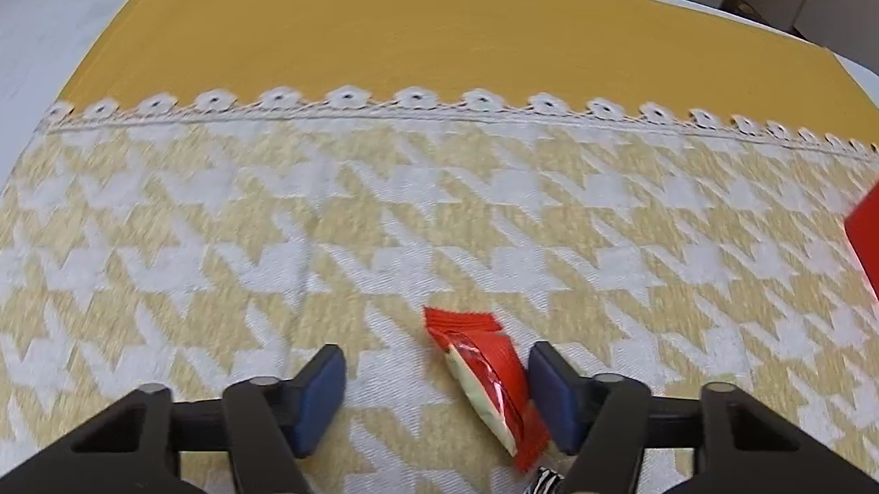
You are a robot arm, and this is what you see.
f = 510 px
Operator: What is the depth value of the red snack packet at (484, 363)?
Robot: It's 0.149 meters away.
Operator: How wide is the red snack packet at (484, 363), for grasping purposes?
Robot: About 0.019 meters.
